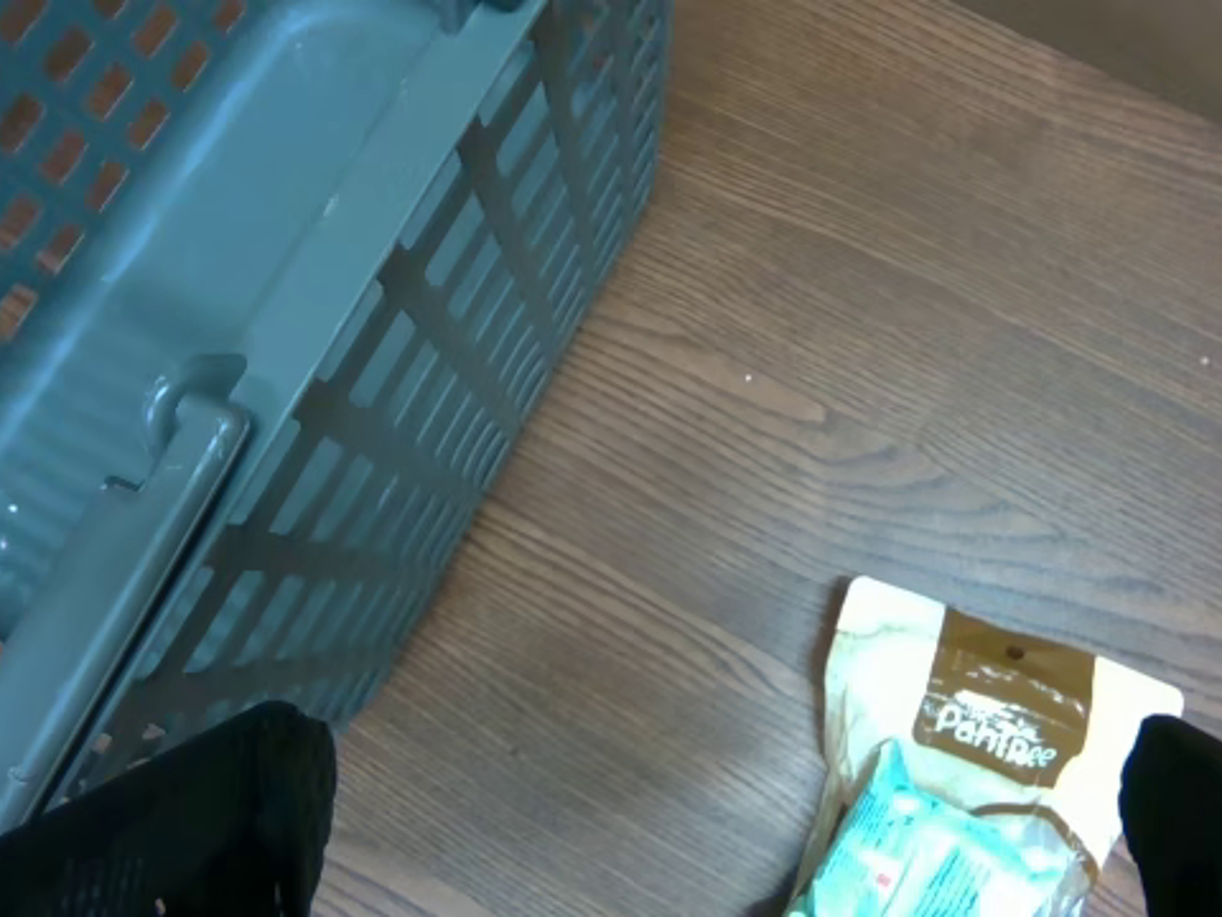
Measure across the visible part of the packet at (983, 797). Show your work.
Physical size ~ 12.6 cm
Edges: (825, 745), (1113, 841)
Size in the image = sqrt((1113 - 825)**2 + (841 - 745)**2) = 304 px
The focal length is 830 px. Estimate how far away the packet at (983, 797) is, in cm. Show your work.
Depth = focal length * physical size / size in the image = 830 * 12.6 / 304 = 34.4 cm
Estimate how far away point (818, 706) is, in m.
0.393
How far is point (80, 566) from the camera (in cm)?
13.2
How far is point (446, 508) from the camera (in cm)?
32.5
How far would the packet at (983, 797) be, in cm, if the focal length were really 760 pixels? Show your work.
Depth = focal length * physical size / size in the image = 760 * 12.6 / 304 = 31.5 cm
